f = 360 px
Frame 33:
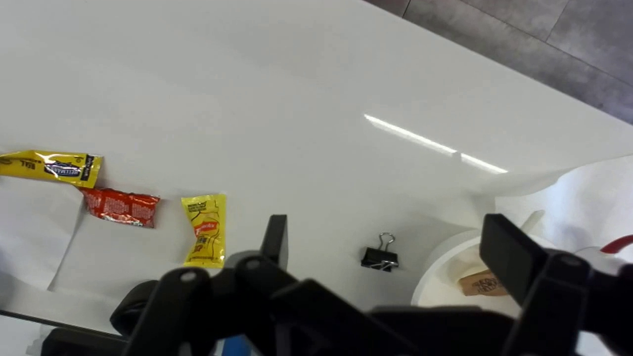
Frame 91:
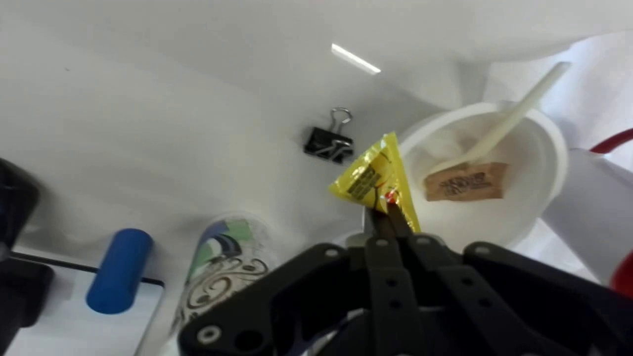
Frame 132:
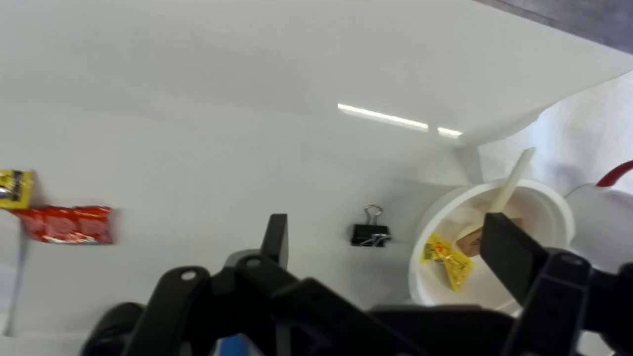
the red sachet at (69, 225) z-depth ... 27.7 cm
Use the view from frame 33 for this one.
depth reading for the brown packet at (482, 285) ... 37.4 cm
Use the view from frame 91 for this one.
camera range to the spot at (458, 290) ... 9.4 cm
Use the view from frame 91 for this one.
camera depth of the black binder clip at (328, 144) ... 27.0 cm
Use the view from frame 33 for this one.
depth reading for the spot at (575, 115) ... 33.1 cm
